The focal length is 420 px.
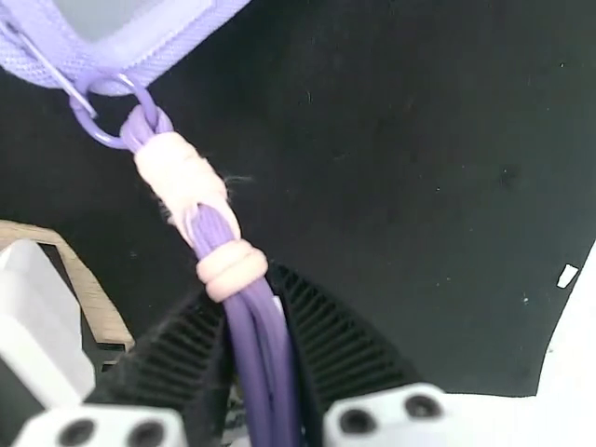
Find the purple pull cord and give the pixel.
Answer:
(187, 182)

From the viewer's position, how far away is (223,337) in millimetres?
100

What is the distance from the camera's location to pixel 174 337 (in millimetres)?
96

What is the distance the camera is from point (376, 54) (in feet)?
0.78

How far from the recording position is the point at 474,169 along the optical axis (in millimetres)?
292

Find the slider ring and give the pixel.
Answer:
(95, 128)

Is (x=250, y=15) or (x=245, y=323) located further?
(x=250, y=15)

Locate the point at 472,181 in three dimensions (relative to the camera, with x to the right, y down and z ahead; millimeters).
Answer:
(125, -27, 295)

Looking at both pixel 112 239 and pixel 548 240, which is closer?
pixel 112 239

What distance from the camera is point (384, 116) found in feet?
0.82

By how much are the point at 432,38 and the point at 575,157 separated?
17.3 centimetres

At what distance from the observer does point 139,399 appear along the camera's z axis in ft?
0.26

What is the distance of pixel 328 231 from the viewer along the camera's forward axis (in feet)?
0.85

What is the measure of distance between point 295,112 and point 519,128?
0.567 ft

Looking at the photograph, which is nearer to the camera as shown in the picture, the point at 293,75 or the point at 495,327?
the point at 293,75

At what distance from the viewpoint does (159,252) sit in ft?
0.74

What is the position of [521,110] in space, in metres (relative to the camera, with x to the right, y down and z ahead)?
(0.159, -0.076, 0.294)

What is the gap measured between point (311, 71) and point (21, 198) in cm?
15.3

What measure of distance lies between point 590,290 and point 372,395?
0.40 metres
